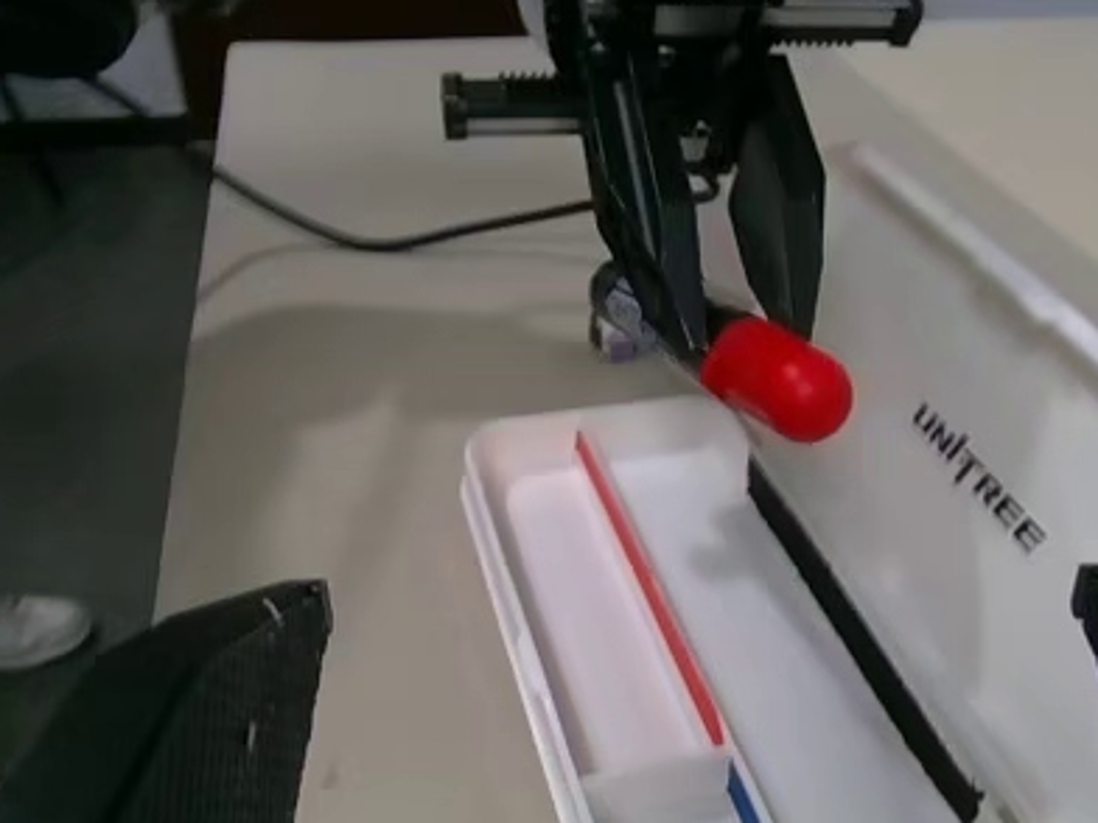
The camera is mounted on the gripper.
> How wide does the hand have to open to take the red marker at column 760, row 368? Answer in centimetres.
1.7 centimetres
> Which is closer: the thin black strip at column 886, row 681, the red marker at column 760, row 368?
the red marker
> Need the red marker at column 760, row 368's length. Answer in centimetres.
3.1 centimetres
> From the thin black strip at column 886, row 681, how far is the red marker at column 760, row 368? Answer in centimetres.
10.9 centimetres
